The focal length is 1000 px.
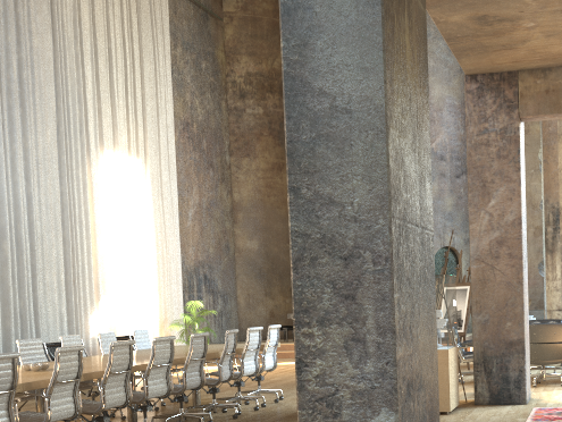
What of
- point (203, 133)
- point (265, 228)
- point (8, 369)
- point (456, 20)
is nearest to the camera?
point (8, 369)

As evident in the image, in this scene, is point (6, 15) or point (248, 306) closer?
point (6, 15)

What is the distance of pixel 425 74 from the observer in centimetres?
521

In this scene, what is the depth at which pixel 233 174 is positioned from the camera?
27330 millimetres

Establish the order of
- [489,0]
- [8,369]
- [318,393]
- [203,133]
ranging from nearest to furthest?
[318,393] < [8,369] < [489,0] < [203,133]

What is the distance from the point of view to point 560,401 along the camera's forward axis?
11.5m

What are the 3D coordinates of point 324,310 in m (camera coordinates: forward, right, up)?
(4.23, 0.18, -0.42)

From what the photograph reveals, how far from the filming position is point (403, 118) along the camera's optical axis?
4566mm

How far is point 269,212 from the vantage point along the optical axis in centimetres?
2755

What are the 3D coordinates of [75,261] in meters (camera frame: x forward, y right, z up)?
(18.58, -3.73, -0.95)

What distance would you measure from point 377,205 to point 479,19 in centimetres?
584

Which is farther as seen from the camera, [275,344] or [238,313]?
[238,313]

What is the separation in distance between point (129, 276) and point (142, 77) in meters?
4.32

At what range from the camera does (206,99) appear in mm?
26026

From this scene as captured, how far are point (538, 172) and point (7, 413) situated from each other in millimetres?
13044

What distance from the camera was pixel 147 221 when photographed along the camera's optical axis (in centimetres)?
2177

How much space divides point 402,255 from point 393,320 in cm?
35

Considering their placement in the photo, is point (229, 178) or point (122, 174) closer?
point (122, 174)

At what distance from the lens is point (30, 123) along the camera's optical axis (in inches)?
698

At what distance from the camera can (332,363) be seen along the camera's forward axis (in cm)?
421

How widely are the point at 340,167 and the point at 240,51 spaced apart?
23810 mm

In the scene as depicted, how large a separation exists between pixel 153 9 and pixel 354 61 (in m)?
19.4

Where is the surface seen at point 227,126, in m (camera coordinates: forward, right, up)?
(27.36, -1.39, 2.18)
